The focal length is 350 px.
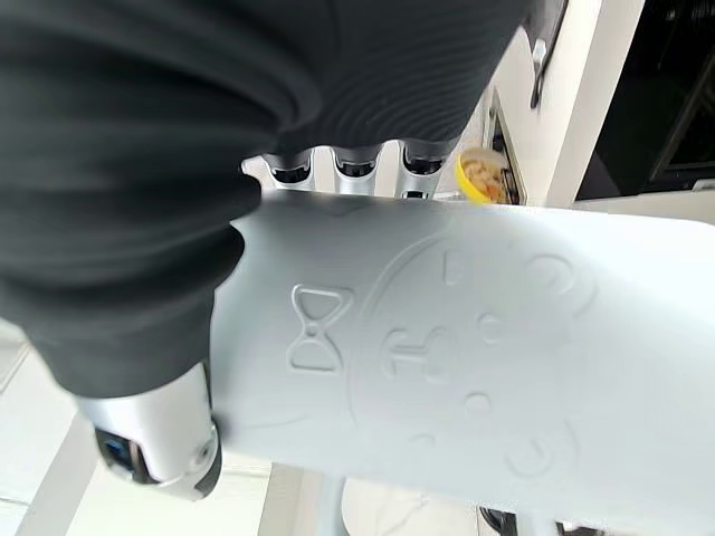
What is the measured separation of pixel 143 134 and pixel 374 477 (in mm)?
89

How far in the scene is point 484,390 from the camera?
0.08 meters

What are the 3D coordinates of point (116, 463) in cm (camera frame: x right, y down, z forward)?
(-4.8, 3.8, 7.6)

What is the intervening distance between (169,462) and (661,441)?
109 mm

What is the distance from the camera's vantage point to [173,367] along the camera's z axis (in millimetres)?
68

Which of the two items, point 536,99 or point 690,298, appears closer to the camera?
point 690,298

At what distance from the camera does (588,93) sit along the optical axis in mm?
417

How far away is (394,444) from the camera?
8.7 centimetres

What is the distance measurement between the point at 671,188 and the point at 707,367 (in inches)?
25.69

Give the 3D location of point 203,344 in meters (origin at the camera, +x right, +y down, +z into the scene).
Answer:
(-0.029, 0.012, 0.074)

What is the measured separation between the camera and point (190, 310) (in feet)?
0.21

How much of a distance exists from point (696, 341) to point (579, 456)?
37 millimetres

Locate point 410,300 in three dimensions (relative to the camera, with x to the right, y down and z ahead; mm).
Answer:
(18, 4, 89)

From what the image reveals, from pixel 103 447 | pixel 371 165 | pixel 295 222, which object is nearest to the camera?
pixel 103 447

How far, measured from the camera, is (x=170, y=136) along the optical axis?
47 mm

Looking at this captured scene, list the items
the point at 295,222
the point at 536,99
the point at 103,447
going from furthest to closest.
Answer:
the point at 536,99
the point at 295,222
the point at 103,447

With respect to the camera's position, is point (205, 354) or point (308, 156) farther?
point (308, 156)

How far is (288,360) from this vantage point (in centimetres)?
9.1

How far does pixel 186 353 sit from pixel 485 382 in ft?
0.22

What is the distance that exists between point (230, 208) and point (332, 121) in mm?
31

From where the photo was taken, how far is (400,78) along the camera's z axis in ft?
0.21

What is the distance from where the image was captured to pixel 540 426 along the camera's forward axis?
0.268 feet
